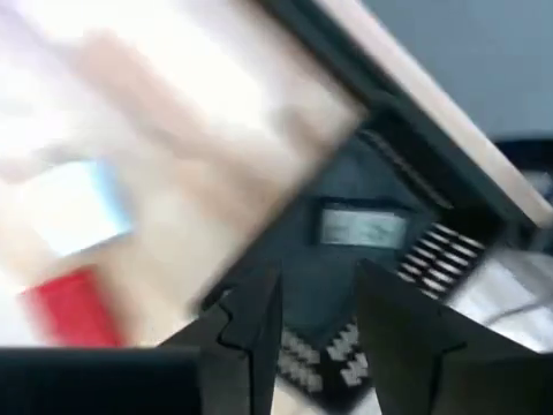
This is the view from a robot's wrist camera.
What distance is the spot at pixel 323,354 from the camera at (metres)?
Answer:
0.242 metres
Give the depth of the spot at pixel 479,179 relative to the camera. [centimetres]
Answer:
20.9 centimetres
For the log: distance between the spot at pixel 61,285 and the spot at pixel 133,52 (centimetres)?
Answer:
15.0 centimetres
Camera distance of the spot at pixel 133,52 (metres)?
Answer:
0.233 metres
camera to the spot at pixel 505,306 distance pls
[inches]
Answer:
10.8 inches
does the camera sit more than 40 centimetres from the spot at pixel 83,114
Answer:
no
